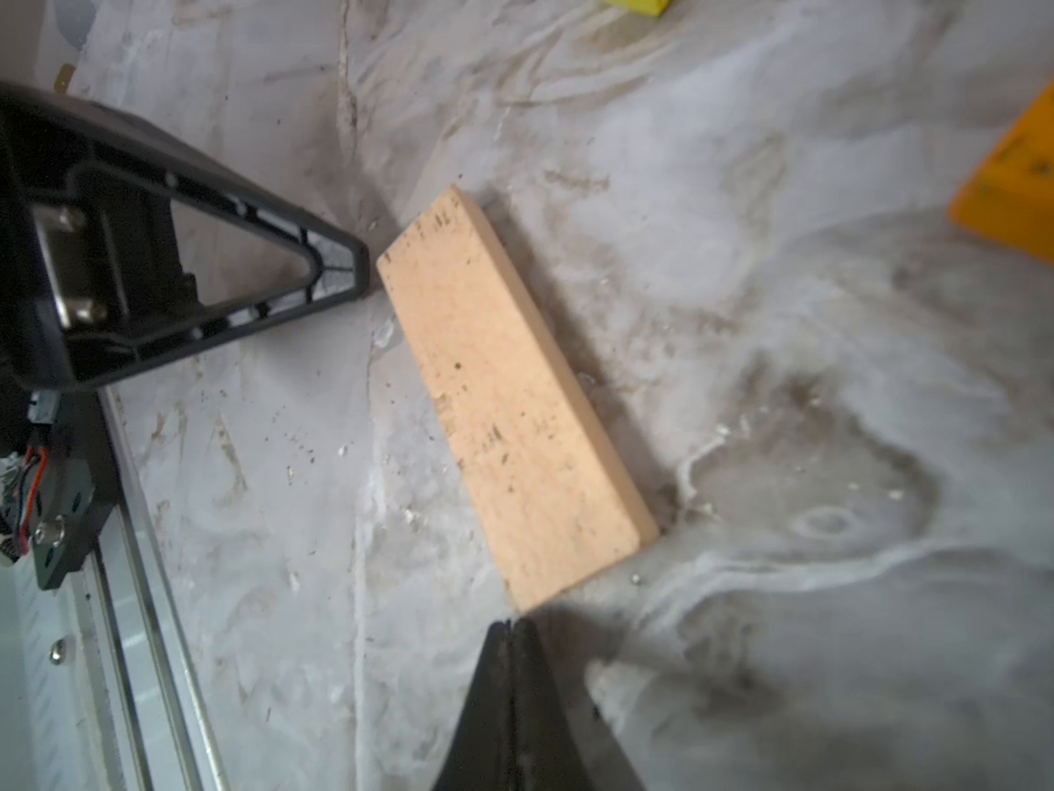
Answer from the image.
* **the pale bare wood block span across:** 0.030 m
* **the pale bare wood block maximum length:** 0.087 m
